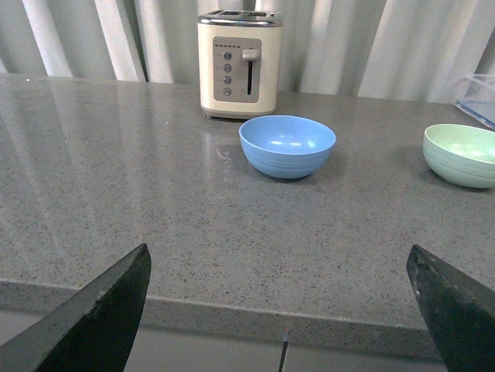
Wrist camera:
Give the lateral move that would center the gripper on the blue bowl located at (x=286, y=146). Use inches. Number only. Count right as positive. 2.1
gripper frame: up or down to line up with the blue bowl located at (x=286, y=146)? down
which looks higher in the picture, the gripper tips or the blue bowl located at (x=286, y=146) The blue bowl located at (x=286, y=146)
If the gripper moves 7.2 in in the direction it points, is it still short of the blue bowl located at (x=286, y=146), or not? Yep
